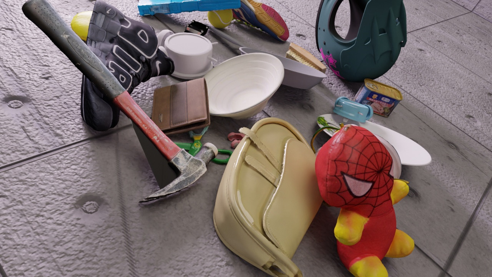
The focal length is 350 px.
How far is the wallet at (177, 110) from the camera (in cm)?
61.3
